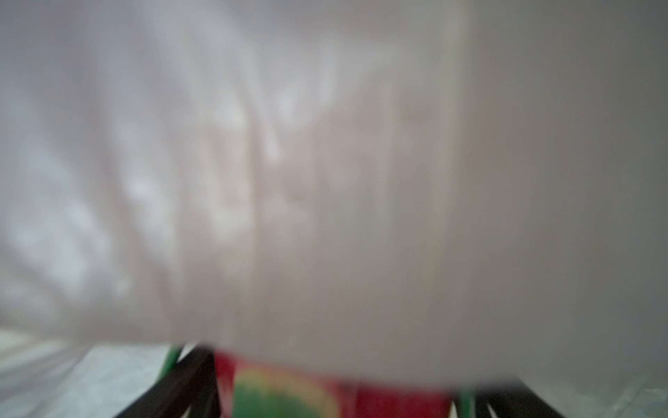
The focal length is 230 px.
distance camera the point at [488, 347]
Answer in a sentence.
The distance from the camera to the point at [488, 347] is 17.5 centimeters.
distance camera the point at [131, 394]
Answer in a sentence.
The distance from the camera to the point at [131, 394] is 15.7 centimeters.
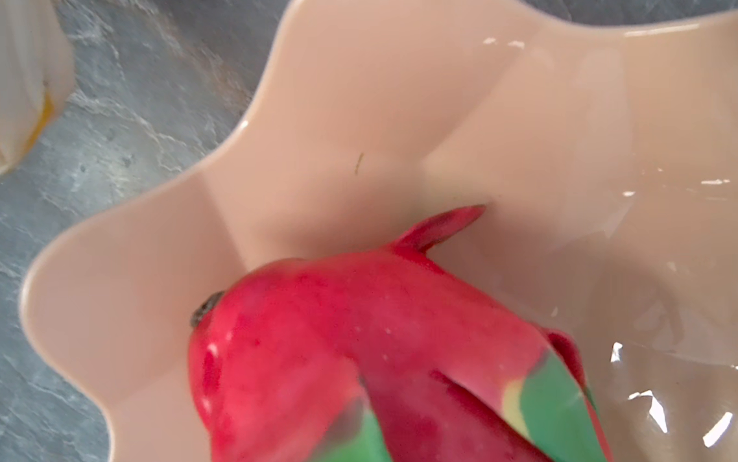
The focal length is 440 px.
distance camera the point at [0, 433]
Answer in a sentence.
The distance from the camera to the point at [0, 433] is 20.5 centimeters.
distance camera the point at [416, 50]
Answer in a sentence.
The distance from the camera to the point at [416, 50] is 9.3 centimeters.
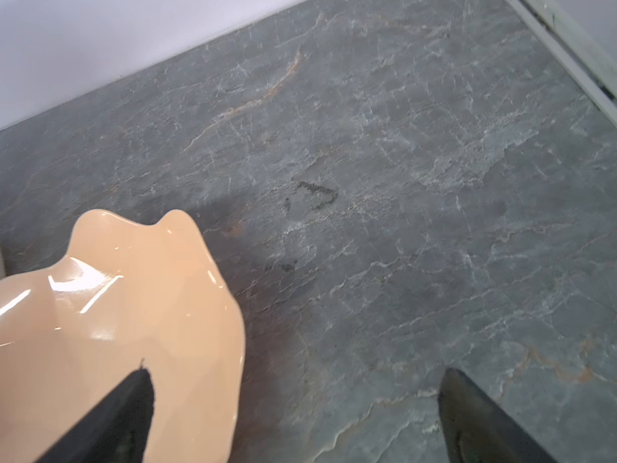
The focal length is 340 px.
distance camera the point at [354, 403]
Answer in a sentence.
The distance from the camera to the point at [354, 403] is 22.7 centimeters.
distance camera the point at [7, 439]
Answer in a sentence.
The distance from the camera to the point at [7, 439] is 26.2 centimeters.
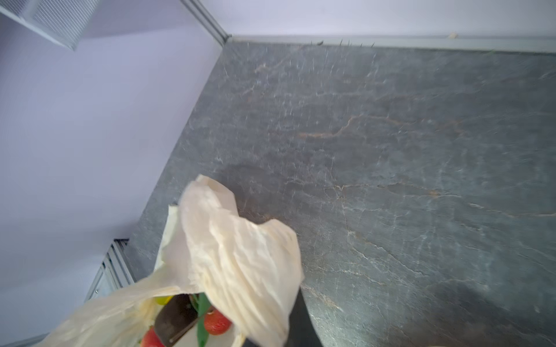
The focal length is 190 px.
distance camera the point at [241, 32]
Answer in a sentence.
The distance from the camera to the point at [241, 32] is 59.0 centimeters.
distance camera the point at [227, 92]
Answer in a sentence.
The distance from the camera to the point at [227, 92] is 55.5 centimeters.
